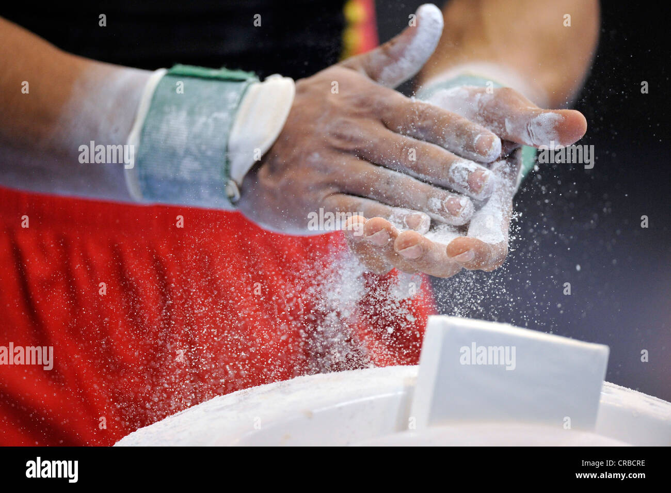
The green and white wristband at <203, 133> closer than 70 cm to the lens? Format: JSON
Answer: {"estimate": true}
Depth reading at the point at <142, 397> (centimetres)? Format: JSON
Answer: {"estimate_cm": 46.1}
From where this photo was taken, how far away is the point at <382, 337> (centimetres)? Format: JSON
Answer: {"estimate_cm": 50.1}
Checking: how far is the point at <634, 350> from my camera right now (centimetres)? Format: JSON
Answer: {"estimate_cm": 50.2}
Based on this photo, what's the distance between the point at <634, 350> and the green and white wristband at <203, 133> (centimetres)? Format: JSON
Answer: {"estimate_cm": 28.3}
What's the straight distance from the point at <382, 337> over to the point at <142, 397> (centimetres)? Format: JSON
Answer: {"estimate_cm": 14.3}
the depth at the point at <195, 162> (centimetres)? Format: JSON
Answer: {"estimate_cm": 43.0}
